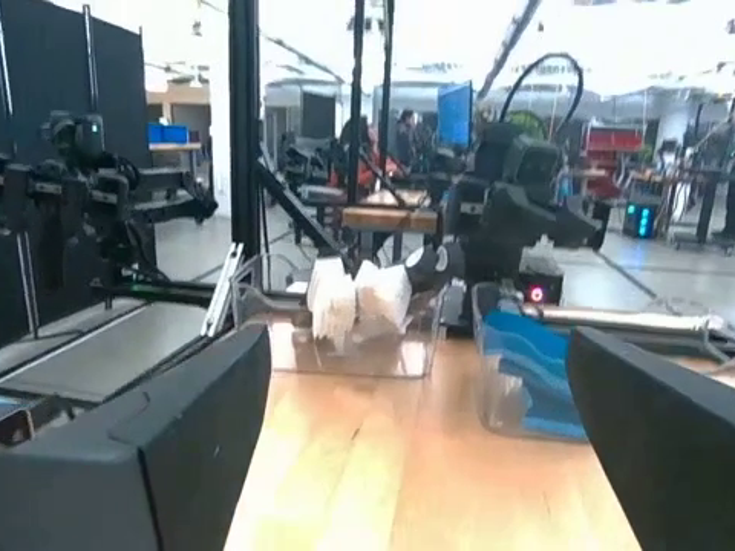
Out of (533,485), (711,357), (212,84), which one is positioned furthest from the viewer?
(212,84)

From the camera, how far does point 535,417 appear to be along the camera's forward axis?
0.462 meters

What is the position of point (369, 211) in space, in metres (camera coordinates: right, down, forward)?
(0.010, -0.251, 1.960)

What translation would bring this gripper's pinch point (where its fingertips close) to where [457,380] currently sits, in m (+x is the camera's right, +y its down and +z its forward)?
(0.094, 0.105, 0.472)

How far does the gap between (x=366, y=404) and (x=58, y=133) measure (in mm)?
596

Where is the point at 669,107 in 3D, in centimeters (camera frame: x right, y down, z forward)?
(279.3, -154.6, 450.2)

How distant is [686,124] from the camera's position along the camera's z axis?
14.919 feet

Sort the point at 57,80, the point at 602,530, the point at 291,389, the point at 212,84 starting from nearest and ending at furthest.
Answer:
the point at 602,530
the point at 291,389
the point at 57,80
the point at 212,84

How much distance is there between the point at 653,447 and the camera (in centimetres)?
7.9

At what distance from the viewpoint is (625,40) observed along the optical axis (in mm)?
4338

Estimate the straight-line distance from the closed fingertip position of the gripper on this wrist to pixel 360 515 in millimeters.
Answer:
297

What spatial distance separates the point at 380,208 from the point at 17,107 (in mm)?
1787

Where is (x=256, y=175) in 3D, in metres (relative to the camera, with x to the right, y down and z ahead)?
(-0.163, -0.148, 0.730)

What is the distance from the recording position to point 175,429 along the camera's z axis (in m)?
0.065

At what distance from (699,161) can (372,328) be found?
5288mm

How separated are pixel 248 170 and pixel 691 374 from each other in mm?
705

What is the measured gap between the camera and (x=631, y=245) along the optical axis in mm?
5049

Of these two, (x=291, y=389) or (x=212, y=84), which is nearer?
(x=291, y=389)

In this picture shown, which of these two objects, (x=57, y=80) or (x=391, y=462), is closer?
(x=391, y=462)

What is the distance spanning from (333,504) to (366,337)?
0.714 ft

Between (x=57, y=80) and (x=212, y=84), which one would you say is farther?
(x=212, y=84)

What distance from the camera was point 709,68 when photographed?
437.6cm

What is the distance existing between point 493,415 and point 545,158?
28.2 centimetres

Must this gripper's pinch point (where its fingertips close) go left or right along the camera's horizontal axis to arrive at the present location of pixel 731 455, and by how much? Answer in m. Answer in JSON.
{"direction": "right", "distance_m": 0.036}

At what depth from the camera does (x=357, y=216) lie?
1919 mm

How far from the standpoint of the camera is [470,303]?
0.701 meters

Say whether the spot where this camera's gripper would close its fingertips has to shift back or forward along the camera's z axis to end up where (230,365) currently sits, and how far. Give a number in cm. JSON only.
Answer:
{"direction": "back", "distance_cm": 2.6}
